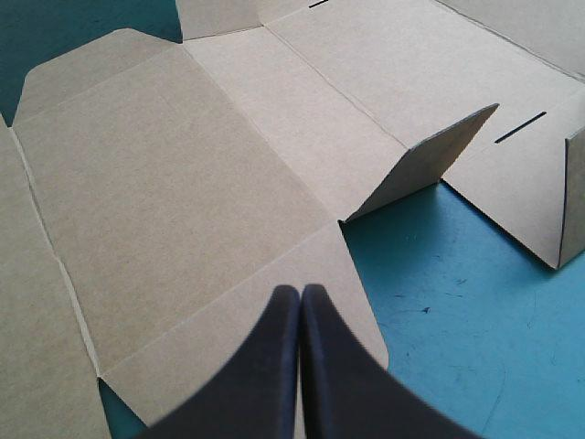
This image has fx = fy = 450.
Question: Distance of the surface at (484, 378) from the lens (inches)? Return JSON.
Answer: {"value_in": 10.5}

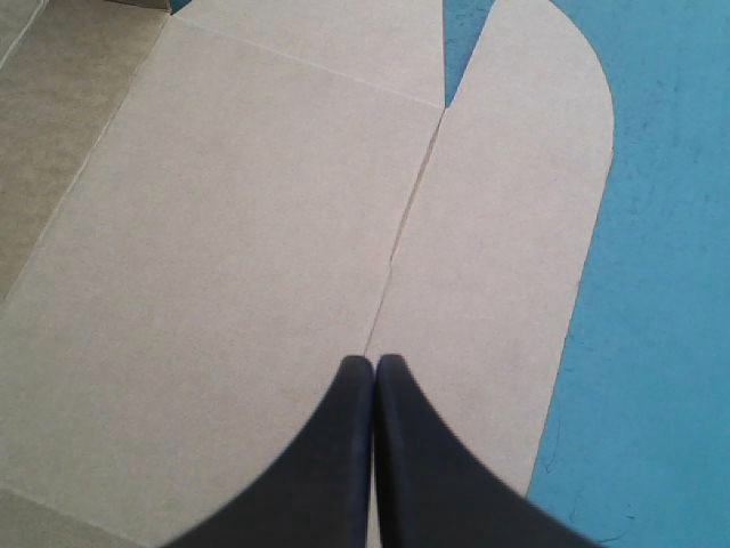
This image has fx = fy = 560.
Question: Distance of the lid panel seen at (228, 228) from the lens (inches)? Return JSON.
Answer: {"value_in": 12.6}

